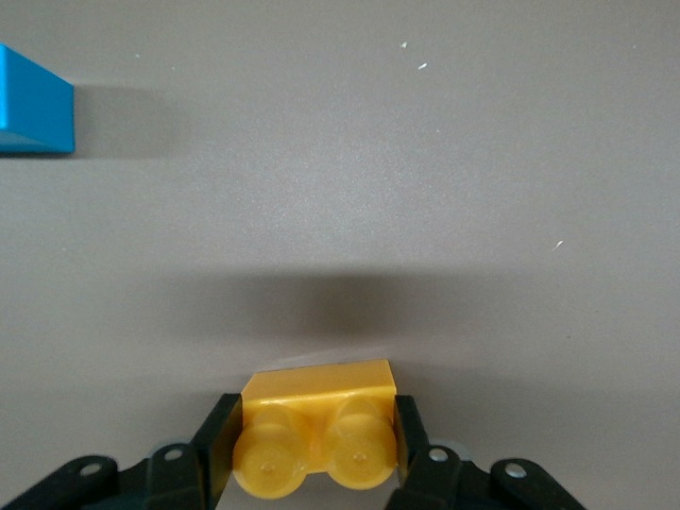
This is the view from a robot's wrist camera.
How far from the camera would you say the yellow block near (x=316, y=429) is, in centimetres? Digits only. 15.5
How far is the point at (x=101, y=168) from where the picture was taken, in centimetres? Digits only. 18.6
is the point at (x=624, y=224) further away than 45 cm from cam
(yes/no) no
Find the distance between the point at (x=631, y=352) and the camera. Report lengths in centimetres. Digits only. 18.9
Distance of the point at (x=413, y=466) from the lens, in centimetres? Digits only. 10.9
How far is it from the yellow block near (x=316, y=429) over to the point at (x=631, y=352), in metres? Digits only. 0.149
